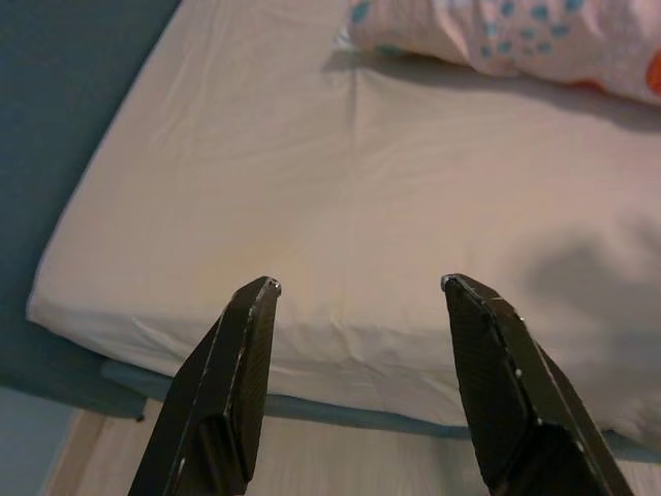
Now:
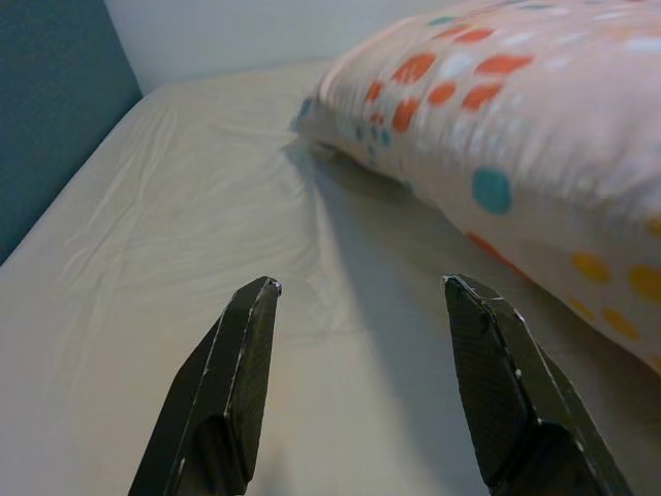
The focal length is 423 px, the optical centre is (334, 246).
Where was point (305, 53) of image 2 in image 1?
out of view
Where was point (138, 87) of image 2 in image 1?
out of view
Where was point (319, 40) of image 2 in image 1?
out of view
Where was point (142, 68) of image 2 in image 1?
out of view
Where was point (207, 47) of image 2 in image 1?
out of view
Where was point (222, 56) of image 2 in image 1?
out of view
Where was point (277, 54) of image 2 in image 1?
out of view
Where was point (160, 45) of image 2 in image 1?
out of view
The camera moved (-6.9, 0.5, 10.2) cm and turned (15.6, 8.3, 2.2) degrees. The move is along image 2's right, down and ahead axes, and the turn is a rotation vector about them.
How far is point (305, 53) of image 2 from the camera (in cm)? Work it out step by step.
Same point in image 1: out of view, so can't triangulate
Estimated depth: about 86.9 cm
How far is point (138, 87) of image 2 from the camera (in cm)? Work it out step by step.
Same point in image 1: out of view, so can't triangulate
Estimated depth: about 88.1 cm
